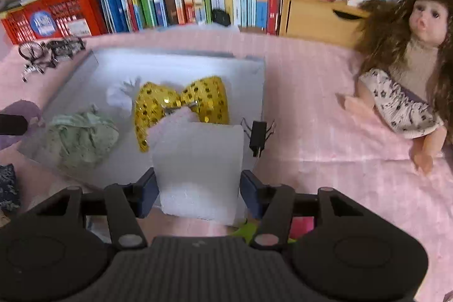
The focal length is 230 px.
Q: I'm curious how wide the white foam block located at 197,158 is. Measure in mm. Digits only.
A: 46
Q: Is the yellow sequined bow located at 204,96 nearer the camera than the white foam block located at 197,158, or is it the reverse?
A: white foam block
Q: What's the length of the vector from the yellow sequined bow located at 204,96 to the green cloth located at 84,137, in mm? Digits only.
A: 139
